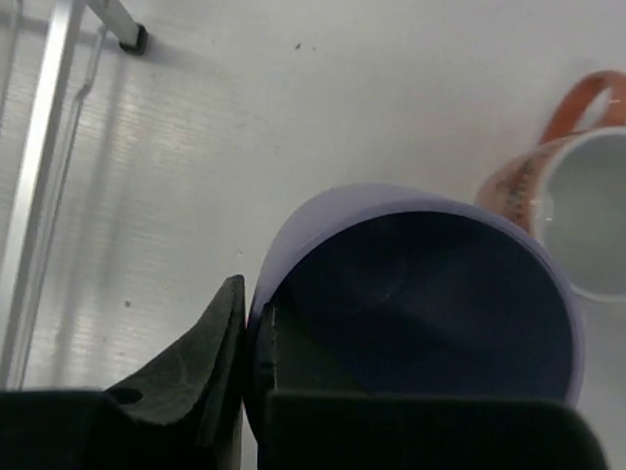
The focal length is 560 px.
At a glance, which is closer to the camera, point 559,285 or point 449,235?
point 559,285

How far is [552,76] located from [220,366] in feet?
0.933

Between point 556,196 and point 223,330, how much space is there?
0.794 feet

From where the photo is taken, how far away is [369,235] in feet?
0.662

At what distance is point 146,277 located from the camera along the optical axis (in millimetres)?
291

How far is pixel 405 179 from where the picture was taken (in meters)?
0.303

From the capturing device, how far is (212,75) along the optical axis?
0.943ft

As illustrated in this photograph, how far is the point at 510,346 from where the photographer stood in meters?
0.149

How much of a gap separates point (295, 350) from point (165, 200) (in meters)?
0.211

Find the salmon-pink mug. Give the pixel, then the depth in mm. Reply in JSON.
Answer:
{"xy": [609, 206], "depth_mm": 261}

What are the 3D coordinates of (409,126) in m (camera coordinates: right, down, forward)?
(0.051, -0.058, 0.302)

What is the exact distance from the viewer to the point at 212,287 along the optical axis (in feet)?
0.968

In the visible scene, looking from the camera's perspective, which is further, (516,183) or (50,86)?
(516,183)

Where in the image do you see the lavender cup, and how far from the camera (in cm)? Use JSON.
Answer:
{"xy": [422, 297], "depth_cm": 18.9}

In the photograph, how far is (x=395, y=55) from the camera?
29.8 cm

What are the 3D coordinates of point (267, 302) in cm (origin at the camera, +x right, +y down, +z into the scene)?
(-1.0, 1.4, 12.0)

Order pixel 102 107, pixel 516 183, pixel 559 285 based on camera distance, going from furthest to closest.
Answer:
pixel 102 107
pixel 516 183
pixel 559 285

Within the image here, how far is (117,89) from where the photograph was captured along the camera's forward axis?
0.926 ft

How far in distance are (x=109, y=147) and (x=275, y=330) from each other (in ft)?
0.704
